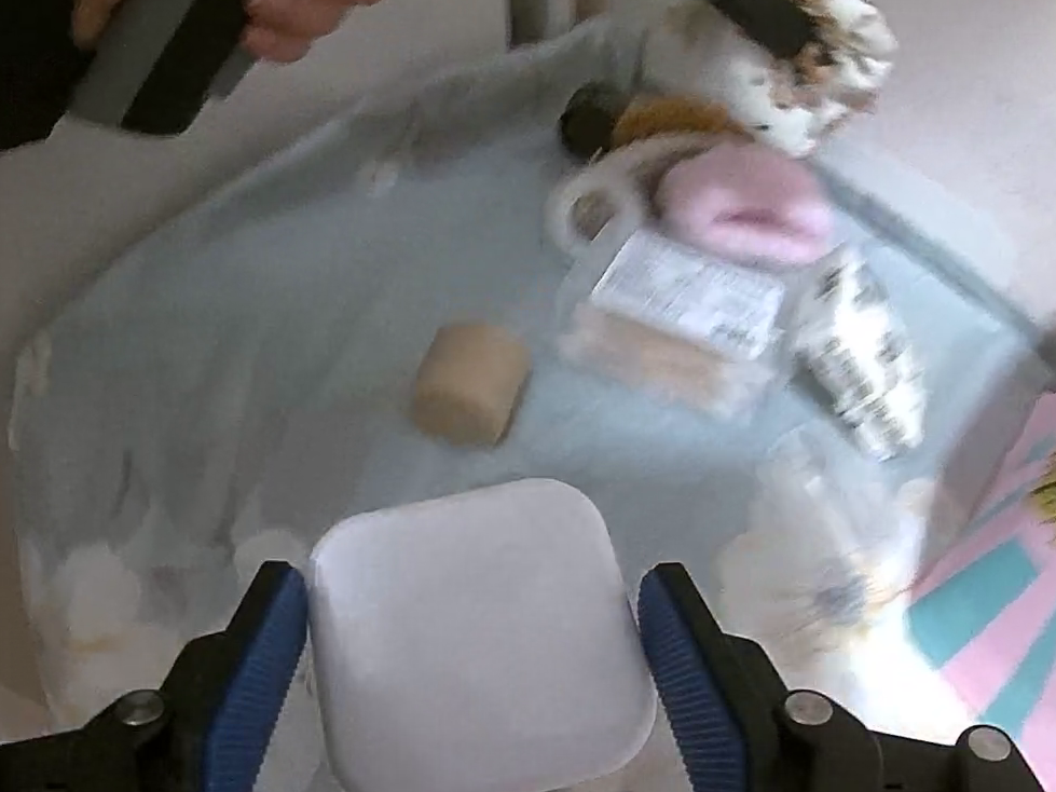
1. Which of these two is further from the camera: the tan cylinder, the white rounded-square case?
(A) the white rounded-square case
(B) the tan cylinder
B
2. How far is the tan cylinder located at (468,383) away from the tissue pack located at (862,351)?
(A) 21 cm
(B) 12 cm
B
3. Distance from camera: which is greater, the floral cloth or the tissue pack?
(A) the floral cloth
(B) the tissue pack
A
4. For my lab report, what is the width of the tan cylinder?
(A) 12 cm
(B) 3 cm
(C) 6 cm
B
